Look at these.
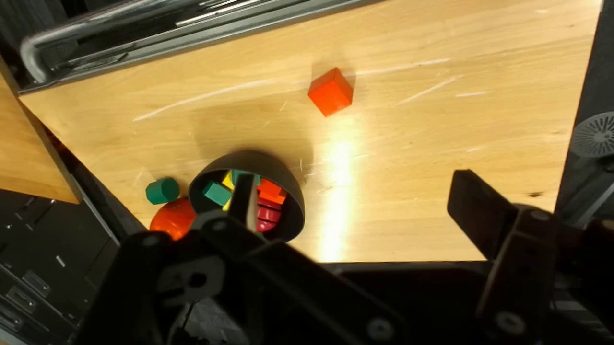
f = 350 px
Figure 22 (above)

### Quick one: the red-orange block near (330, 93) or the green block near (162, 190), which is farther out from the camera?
the green block

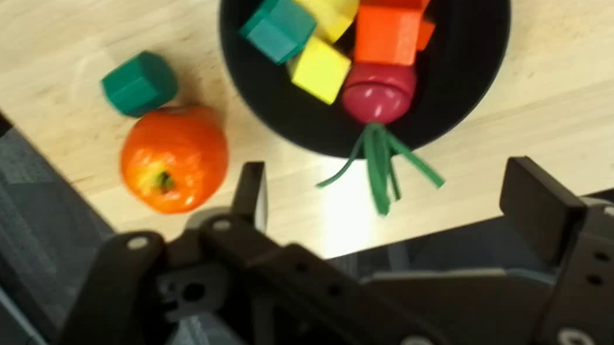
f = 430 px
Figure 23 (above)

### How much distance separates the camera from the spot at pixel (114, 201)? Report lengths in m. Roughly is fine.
0.44 meters

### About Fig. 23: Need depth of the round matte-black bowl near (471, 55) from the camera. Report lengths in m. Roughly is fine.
0.27 meters

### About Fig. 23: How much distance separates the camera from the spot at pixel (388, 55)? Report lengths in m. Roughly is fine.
0.26 meters

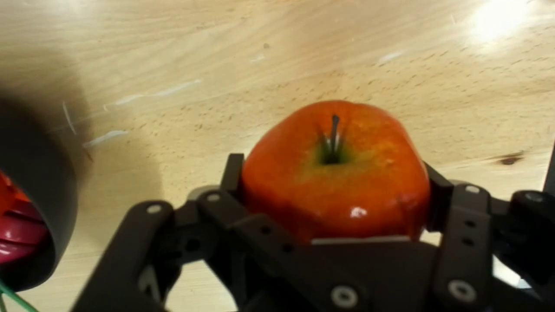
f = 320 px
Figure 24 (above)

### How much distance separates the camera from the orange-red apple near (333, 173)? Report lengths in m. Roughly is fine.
0.12 meters

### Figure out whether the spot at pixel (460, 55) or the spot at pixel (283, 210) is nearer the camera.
the spot at pixel (283, 210)

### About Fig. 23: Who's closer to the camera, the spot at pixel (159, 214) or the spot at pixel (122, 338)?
the spot at pixel (122, 338)

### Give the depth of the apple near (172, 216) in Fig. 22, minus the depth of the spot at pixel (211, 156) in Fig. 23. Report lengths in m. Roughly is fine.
0.28 meters

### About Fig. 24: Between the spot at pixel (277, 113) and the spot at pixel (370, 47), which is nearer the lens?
the spot at pixel (370, 47)

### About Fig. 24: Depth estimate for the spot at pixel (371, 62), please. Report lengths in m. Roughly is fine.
0.21 meters

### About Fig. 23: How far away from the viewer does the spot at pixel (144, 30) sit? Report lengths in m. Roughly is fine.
0.34 meters

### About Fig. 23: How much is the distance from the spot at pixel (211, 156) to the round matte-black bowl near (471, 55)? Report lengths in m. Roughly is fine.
0.19 meters

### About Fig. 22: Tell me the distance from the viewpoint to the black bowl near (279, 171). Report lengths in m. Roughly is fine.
0.49 meters

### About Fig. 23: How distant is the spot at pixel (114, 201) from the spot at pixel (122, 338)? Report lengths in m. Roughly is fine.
0.39 meters

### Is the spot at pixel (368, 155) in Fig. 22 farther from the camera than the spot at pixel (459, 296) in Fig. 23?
yes

